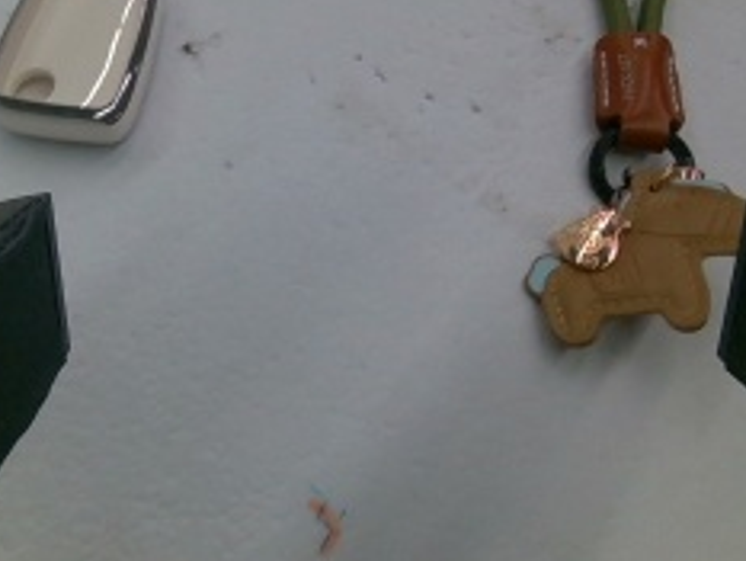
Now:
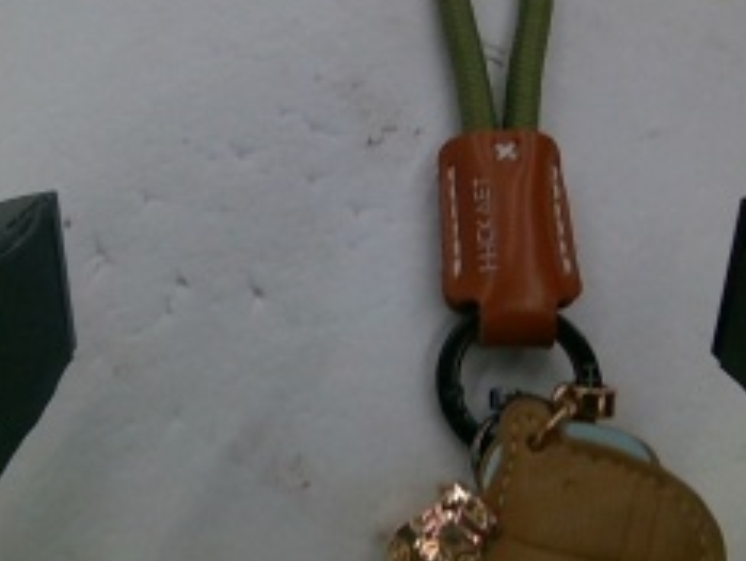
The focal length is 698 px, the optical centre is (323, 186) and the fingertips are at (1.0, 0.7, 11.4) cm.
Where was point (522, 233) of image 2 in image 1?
[650, 88]
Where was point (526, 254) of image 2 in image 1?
[652, 95]
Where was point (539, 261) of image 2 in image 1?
[660, 100]
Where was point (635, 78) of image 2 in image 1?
[724, 29]
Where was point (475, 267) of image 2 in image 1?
[619, 98]
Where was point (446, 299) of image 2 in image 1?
[597, 122]
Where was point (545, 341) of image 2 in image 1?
[660, 148]
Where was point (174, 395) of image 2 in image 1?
[424, 153]
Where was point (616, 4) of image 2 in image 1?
out of view
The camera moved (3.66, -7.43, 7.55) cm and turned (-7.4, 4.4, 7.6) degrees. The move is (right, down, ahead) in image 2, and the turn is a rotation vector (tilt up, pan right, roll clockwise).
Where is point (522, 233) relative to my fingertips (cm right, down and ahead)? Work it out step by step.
Match in image 1: (650, 88)
Lens distortion: small
With the camera's turn undone = (650, 88) rotated by (7.4, -4.4, -7.6) degrees = (574, -41)
Shift in y = -41 - 233 = -274 px
Pixels from centre = -41 - 186 = -227 px
Depth = (focal length * move down - pixels from centre * move ahead) / shift = (698 * (-7.43) - (-227) * 7.55) / (-274) = (-5186.14 - (-1713.85)) / (-274) = -3472.29 / (-274) = 12.7 cm
Right of the camera = (x - centre x) * depth / focal length = (522 - 323) * 12.7 / 698 = 3.6 cm
Down from the camera = (y - centre y) * depth / focal length = (233 - 186) * 12.7 / 698 = 0.9 cm
From the fingertips = (right, down, depth) - fingertips = (3.6, 0.9, 12.7) - (1.0, 0.7, 11.4) = (2.6, 0.2, 1.3) cm
Between the fingers? maybe
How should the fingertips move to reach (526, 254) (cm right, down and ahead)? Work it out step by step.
Match in image 1: (652, 95)
Lens distortion: small
With the camera's turn undone = (652, 95) rotated by (7.4, -4.4, -7.6) degrees = (577, -34)
Shift in y = -34 - 254 = -288 px
Pixels from centre = -34 - 186 = -220 px
Depth = (focal length * move down - pixels from centre * move ahead) / shift = (698 * (-7.43) - (-220) * 7.55) / (-288) = (-5186.14 - (-1661)) / (-288) = -3525.14 / (-288) = 12.2 cm
Right of the camera = (x - centre x) * depth / focal length = (526 - 323) * 12.2 / 698 = 3.5 cm
Down from the camera = (y - centre y) * depth / focal length = (254 - 186) * 12.2 / 698 = 1.2 cm
From the fingertips = (right, down, depth) - fingertips = (3.5, 1.2, 12.2) - (1.0, 0.7, 11.4) = (2.5, 0.5, 0.8) cm
Between the fingers? maybe
